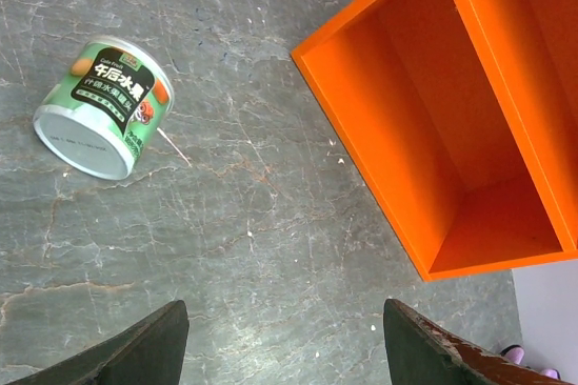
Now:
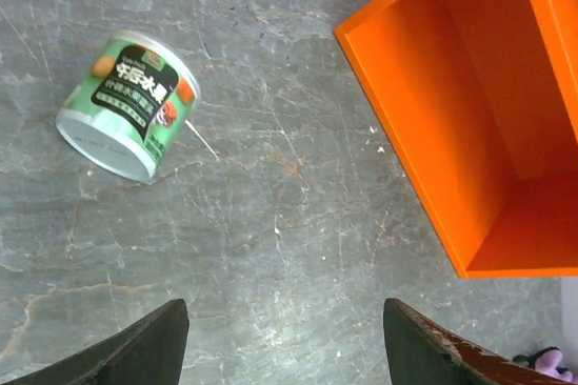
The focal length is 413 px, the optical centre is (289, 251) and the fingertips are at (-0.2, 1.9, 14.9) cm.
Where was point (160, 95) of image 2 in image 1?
[138, 93]
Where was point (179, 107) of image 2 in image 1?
[155, 106]
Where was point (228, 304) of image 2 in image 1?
[207, 304]
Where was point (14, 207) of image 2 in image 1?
out of view
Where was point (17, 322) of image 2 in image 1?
out of view
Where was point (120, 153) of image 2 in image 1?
[99, 148]
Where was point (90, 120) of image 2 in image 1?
[70, 113]
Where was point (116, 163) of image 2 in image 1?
[93, 162]
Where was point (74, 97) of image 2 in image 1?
[52, 94]
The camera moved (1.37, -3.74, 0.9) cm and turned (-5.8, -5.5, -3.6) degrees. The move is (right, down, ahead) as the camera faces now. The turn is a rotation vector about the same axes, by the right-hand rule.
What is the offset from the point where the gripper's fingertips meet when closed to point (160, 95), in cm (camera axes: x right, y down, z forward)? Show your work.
Same point in image 1: (138, 93)
Lens distortion: small
With the camera's turn undone = (138, 93) rotated by (5.8, 5.5, 3.6) degrees = (187, 40)
Parallax in y = 40 - 95 = -55 px
Pixels from centre = 40 - 251 = -211 px
Depth = (focal length * move down - pixels from centre * move ahead) / parallax = (413 * (-3.74) - (-211) * 0.9) / (-55) = (-1544.62 - (-189.9)) / (-55) = -1354.72 / (-55) = 24.6 cm
Right of the camera: about -7.7 cm
Down from the camera: about -9.4 cm
From the fingertips = (right, down, depth) - fingertips = (-7.7, -9.4, 24.6) - (-0.2, 1.9, 14.9) = (-7.5, -11.3, 9.7) cm
Is that point where the fingertips would close? no
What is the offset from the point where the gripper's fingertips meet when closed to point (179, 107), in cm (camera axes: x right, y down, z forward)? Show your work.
Same point in image 1: (155, 106)
Lens distortion: small
With the camera's turn undone = (155, 106) rotated by (5.8, 5.5, 3.6) degrees = (204, 54)
Parallax in y = 54 - 107 = -53 px
Pixels from centre = 54 - 251 = -197 px
Depth = (focal length * move down - pixels from centre * move ahead) / parallax = (413 * (-3.74) - (-197) * 0.9) / (-53) = (-1544.62 - (-177.3)) / (-53) = -1367.32 / (-53) = 25.8 cm
Right of the camera: about -6.9 cm
Down from the camera: about -9.1 cm
From the fingertips = (right, down, depth) - fingertips = (-6.9, -9.1, 25.8) - (-0.2, 1.9, 14.9) = (-6.7, -11.0, 10.9) cm
Is that point where the fingertips would close? no
